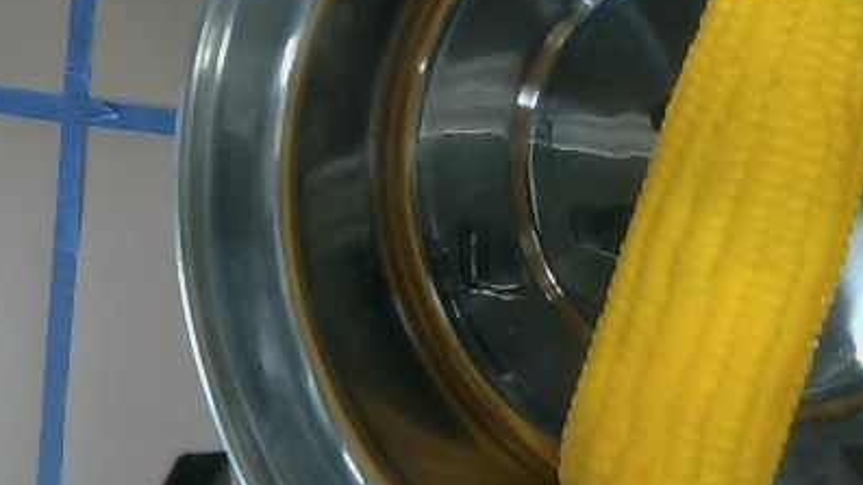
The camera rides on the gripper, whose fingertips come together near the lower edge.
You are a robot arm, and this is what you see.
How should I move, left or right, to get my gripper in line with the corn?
Right.
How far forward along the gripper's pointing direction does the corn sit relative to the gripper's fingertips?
5.5 cm.
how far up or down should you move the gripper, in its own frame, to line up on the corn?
2.1 cm up.
